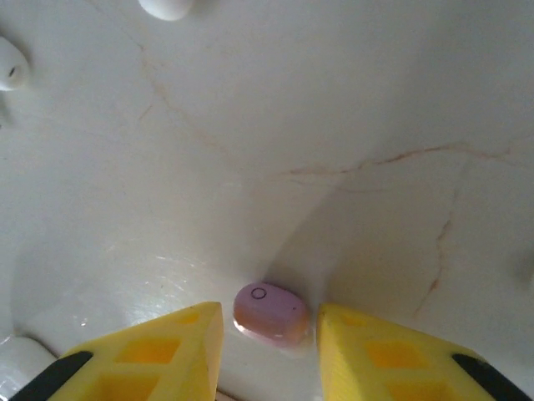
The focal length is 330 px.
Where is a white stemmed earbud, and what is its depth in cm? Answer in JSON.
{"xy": [13, 63], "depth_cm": 8.4}
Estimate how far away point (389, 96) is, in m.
0.06
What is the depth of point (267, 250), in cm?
9.2
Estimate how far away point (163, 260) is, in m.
0.11
